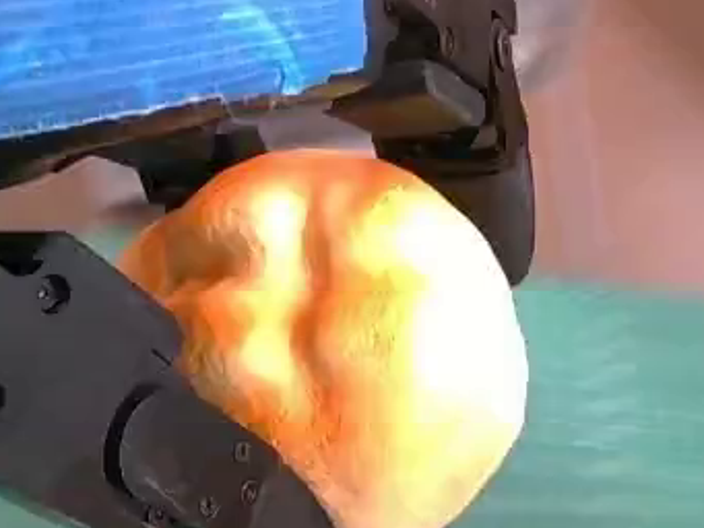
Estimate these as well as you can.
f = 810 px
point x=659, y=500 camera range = 29 cm
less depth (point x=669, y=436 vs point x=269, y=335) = point x=269, y=335
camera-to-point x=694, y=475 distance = 29 cm
